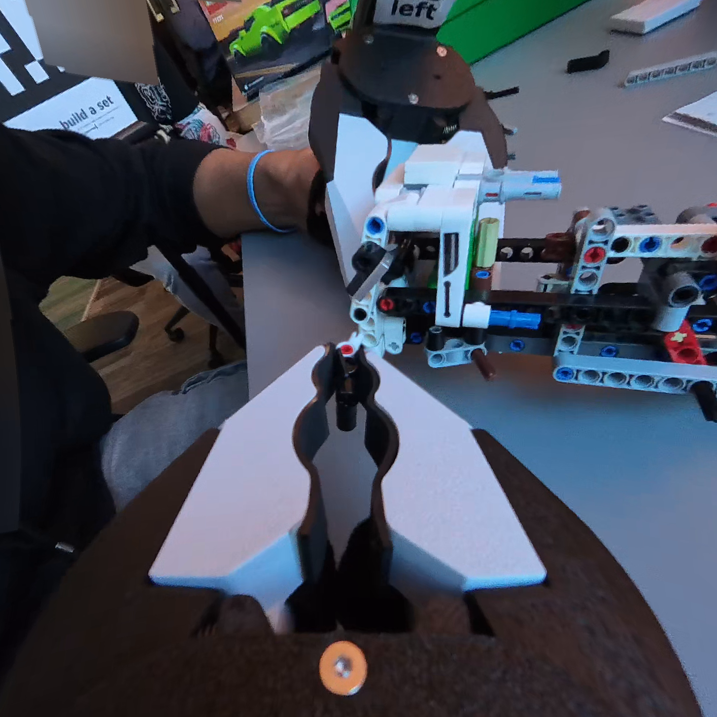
What distance is the point at [178, 98] from the camera at? Give it in millimeters. 1208 millimetres
Say the depth of the point at [320, 253]. Give it in millimeters. 348 millimetres
From where the camera is, is the point at [549, 394] the more distant one compared to the point at [635, 80]? Answer yes or no. no
Please tell me whether the point at [668, 587] or the point at [487, 426] is farther from the camera. the point at [487, 426]
